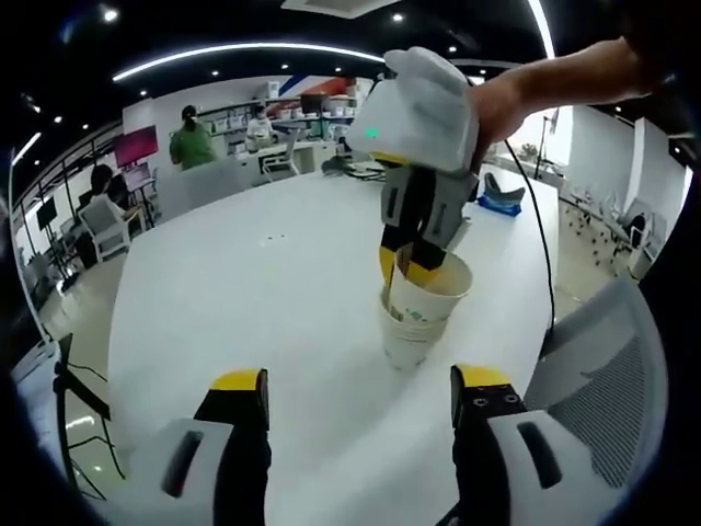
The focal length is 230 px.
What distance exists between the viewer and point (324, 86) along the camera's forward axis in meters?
4.41

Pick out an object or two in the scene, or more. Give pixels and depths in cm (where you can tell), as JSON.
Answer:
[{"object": "top cup", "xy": [429, 287]}, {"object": "grey mesh chair", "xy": [613, 384]}, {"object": "white table", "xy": [274, 285], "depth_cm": 41.1}]

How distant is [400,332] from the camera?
21.3 centimetres

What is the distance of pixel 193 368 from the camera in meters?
0.25

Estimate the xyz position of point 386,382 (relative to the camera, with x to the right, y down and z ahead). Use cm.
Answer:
(3.6, 14.5, 25.4)

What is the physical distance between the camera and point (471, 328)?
31.5 cm

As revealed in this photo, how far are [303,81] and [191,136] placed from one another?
13.311 feet

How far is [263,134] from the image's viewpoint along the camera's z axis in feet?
10.69

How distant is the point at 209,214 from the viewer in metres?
0.77

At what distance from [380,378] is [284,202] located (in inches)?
28.01

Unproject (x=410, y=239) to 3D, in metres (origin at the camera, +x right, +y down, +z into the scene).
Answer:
(0.051, -0.023, 0.215)

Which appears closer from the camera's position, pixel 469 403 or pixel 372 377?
pixel 469 403

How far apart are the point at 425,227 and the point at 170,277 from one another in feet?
1.87

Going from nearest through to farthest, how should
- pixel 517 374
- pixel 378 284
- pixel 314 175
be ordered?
1. pixel 517 374
2. pixel 378 284
3. pixel 314 175

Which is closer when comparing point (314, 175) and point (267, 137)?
point (314, 175)

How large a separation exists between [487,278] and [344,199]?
54.0 cm

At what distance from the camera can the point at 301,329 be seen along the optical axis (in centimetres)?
32.7

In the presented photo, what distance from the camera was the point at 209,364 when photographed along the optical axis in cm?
26.3
